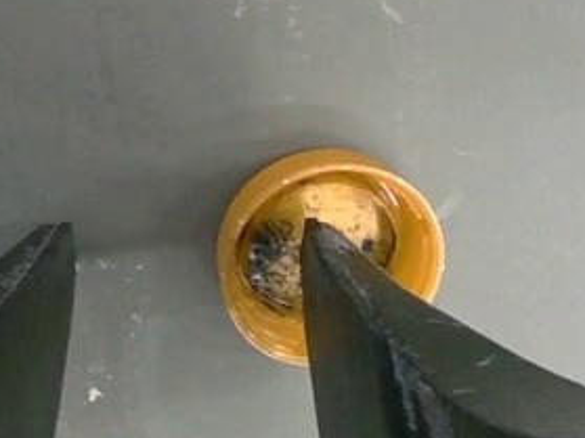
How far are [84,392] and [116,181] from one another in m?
0.046

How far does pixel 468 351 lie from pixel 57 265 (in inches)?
2.89

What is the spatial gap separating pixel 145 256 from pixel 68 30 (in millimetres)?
45

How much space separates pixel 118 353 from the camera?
0.161 metres

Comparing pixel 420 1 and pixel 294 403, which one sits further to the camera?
pixel 294 403

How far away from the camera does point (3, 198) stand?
0.465 ft

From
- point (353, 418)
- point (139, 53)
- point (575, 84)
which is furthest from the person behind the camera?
point (575, 84)

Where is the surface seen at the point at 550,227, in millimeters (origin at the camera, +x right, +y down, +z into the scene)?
(51, 1, 173)

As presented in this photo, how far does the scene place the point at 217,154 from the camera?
0.148 meters

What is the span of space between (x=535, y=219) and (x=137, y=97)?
0.274 ft

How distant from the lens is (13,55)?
0.432 ft

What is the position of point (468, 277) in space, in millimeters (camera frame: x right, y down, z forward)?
(35, 11, 173)

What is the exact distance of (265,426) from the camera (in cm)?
17.7

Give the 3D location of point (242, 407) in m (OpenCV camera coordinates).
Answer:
(-0.011, 0.039, 0.174)

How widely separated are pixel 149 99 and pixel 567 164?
83 millimetres

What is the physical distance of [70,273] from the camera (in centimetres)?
14.9

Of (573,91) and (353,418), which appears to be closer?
(353,418)

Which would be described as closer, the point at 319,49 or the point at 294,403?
the point at 319,49

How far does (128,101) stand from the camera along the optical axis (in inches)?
5.52

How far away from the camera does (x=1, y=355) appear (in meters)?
0.099

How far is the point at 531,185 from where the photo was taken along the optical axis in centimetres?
16.8

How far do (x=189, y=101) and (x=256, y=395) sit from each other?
0.065 m

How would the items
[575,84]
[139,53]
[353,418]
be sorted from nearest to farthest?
[353,418] → [139,53] → [575,84]
